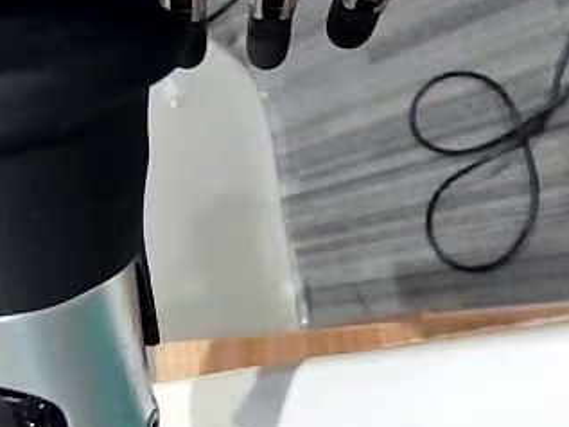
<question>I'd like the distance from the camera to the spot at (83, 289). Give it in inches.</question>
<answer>2.4 inches</answer>
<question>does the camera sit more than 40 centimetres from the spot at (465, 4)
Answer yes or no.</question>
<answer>Yes</answer>
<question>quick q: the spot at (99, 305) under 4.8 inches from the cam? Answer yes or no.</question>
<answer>Yes</answer>
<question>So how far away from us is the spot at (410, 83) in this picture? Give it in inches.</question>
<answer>27.0 inches</answer>
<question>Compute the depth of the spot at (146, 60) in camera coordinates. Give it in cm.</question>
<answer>5.3 centimetres</answer>
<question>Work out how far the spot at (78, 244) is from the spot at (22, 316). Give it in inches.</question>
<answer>0.4 inches</answer>
